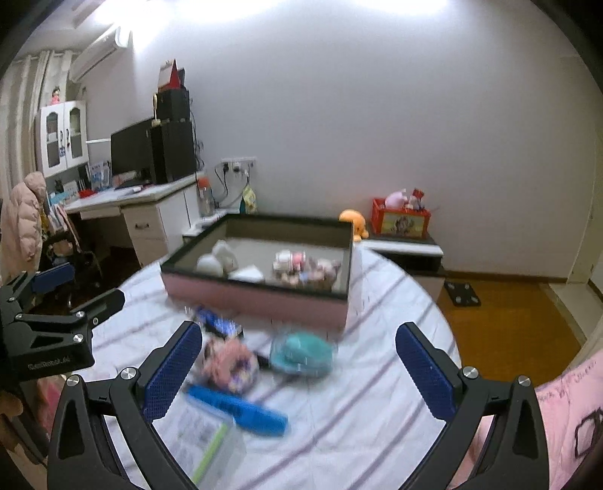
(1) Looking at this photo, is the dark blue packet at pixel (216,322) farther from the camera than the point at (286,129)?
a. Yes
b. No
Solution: b
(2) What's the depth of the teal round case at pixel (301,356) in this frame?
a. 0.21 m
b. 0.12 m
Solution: a
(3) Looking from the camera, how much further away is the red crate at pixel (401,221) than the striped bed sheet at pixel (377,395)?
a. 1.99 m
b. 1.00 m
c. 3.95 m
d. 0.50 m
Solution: b
